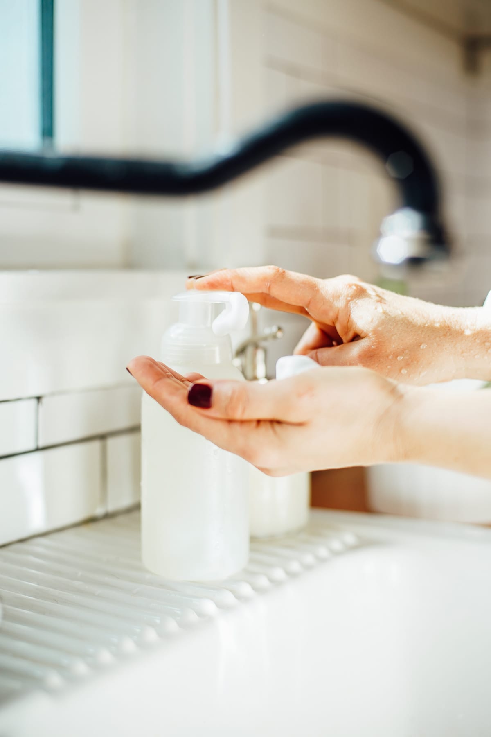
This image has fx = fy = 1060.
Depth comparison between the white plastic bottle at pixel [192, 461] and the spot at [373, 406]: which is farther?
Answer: The white plastic bottle at pixel [192, 461] is farther.
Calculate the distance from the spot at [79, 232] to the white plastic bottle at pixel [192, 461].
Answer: Close to 32.9 cm.
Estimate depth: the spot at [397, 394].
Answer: Estimated at 58.5 cm.
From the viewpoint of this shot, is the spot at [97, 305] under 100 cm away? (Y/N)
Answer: Y
